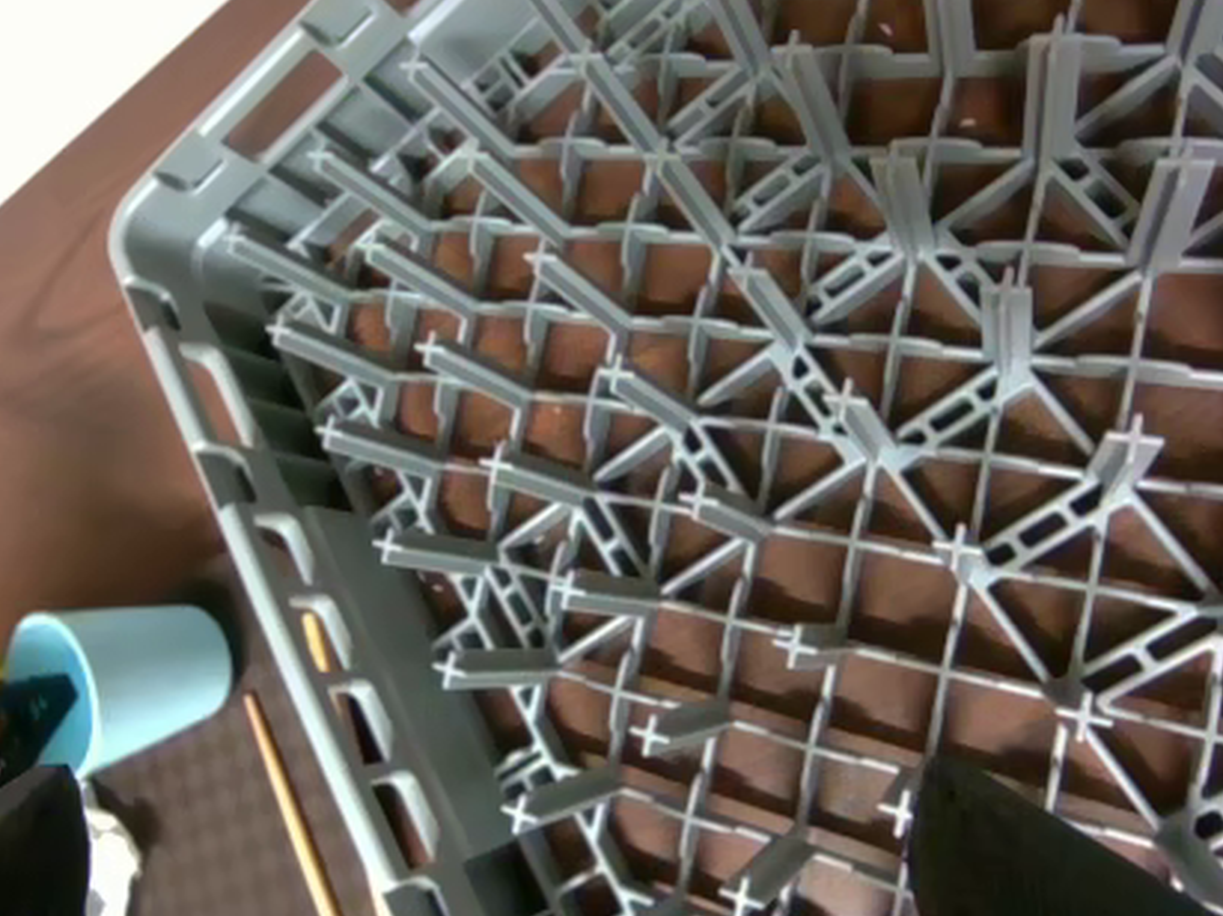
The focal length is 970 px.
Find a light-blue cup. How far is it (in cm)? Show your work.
Pixel: (141, 658)
Edge pixels: (101, 612), (148, 743)
Size in the image = sqrt((148 - 101)^2 + (743 - 612)^2) = 139 px
Actual size: about 6.6 cm
Depth = focal length * actual size / size in the image = 970 * 6.6 / 139 = 46.1 cm
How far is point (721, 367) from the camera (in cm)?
38.8
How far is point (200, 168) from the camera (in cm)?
44.0
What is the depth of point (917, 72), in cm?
36.5
